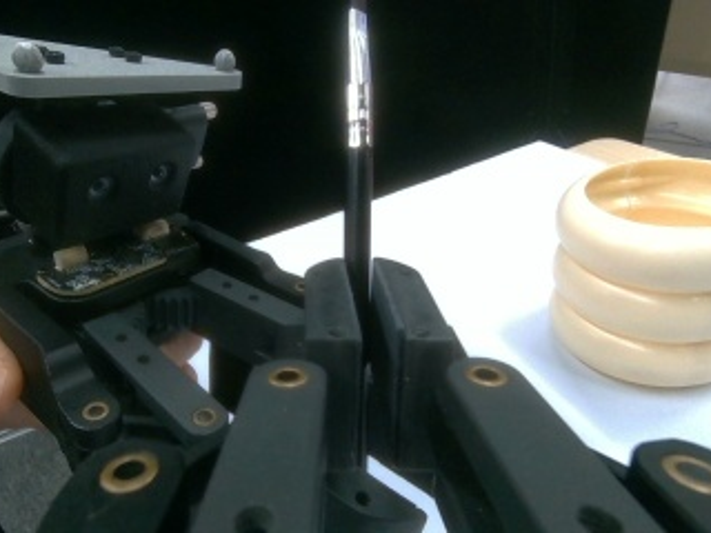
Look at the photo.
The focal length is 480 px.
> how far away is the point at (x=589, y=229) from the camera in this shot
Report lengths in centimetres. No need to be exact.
25
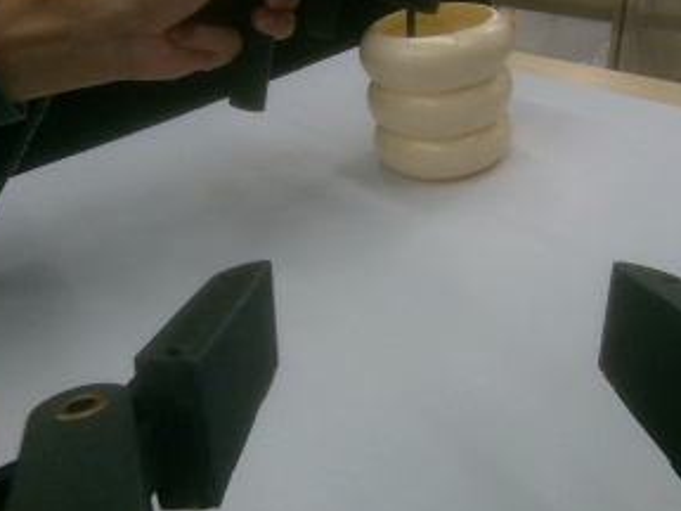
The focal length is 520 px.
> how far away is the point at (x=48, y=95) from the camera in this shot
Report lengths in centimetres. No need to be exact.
33
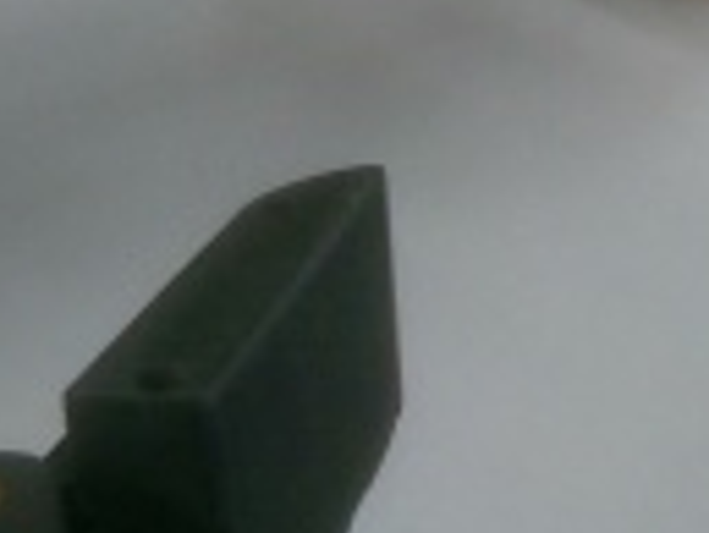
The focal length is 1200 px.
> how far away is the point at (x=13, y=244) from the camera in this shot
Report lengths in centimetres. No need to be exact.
35
